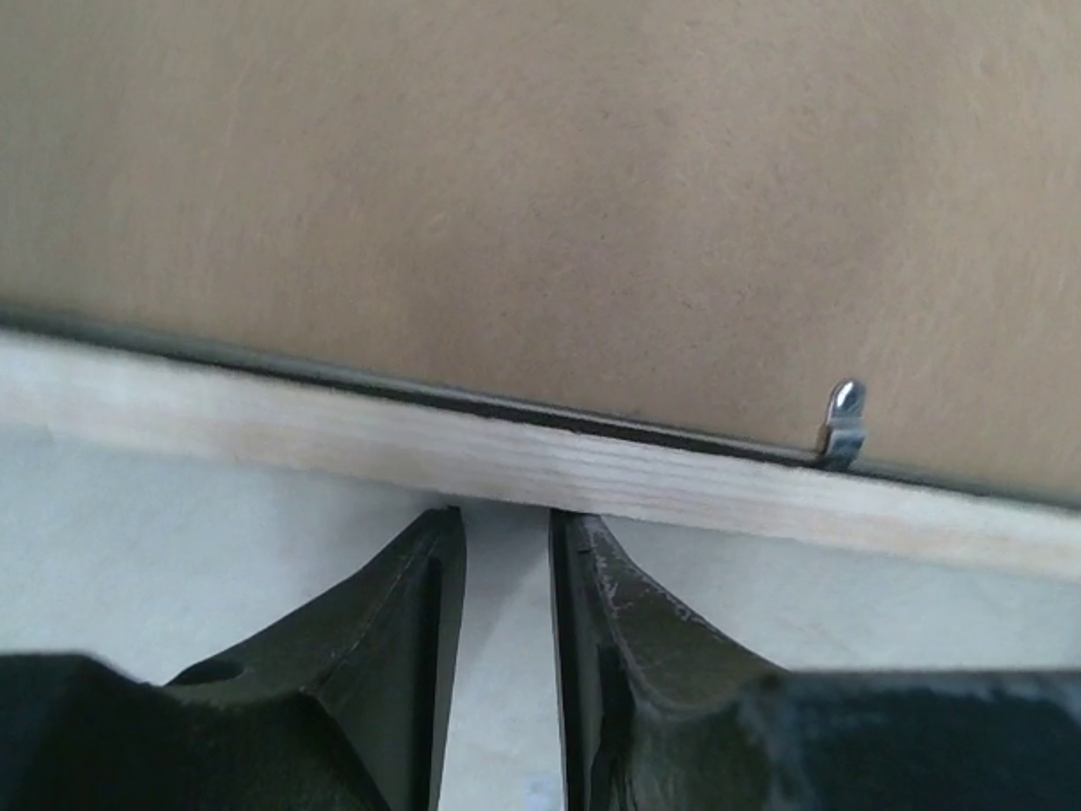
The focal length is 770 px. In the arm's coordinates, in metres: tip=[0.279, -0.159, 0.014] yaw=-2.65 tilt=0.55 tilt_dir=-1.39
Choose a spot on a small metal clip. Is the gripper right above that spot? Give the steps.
Small metal clip: at (842, 425)
Where the gripper would land: (505, 508)
Gap right in the image ≈ 0.076 m
Gap up in the image ≈ 0.010 m
Image right, in the arm's axes = (cos(yaw), sin(yaw)) = (cos(-2.65), sin(-2.65)) = (-0.882, -0.472)
Image up, in the arm's axes = (-sin(yaw), cos(yaw)) = (0.472, -0.882)
Move = gap right · image right + gap up · image up = 0.076 · (-0.882, -0.472) + 0.010 · (0.472, -0.882) = (-0.062, -0.045) m
New position = tip + move = (0.279, -0.159) + (-0.062, -0.045) = (0.217, -0.204) m
Length of the move = √((-0.062)² + (-0.045)²) = 0.077 m
Lined up (within 0.02 m)? 0.077 ≥ 0.02, so no
